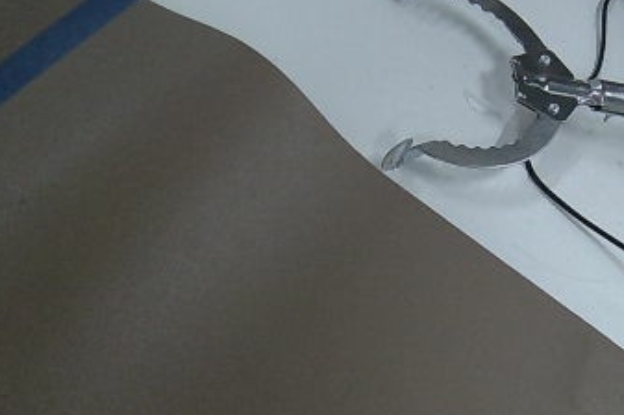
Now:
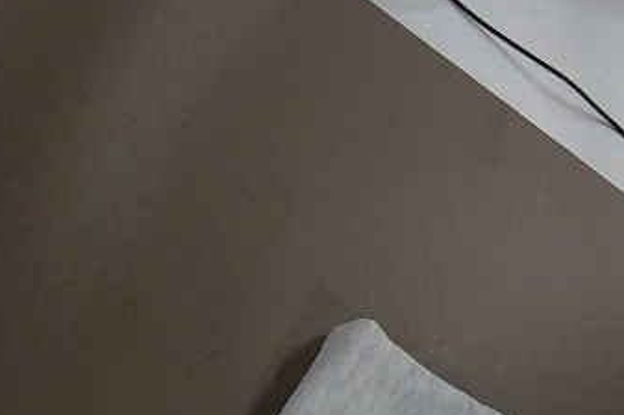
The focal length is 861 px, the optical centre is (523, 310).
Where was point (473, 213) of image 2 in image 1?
out of view
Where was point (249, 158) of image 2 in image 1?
[253, 410]
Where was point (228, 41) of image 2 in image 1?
[249, 265]
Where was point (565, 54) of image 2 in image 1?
out of view
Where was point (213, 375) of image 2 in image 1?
out of view
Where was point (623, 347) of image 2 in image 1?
out of view
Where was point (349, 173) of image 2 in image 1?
out of view
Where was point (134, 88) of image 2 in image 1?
[118, 326]
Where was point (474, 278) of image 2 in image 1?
out of view
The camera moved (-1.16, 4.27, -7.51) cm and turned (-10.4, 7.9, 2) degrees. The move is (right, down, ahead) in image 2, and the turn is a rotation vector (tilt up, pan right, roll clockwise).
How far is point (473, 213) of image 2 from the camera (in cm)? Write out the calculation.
Match in image 1: out of view, so can't triangulate
Depth ≈ 36.6 cm
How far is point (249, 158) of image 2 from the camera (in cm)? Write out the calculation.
Match in image 1: (253, 410)
Lens distortion: small
Without the rotation = (253, 410) rotated by (10.4, -7.9, -2) degrees = (119, 266)
Parallax in x = 119 - 249 = -130 px
Pixels from centre = 119 - 523 = -404 px
Depth = (focal length · move right - pixels from centre · move ahead) / parallax = (861 · (-1.16) - (-404) · (-7.51)) / (-130) = (-998.76 - 3034.04) / (-130) = -4032.8 / (-130) = 31.0 cm
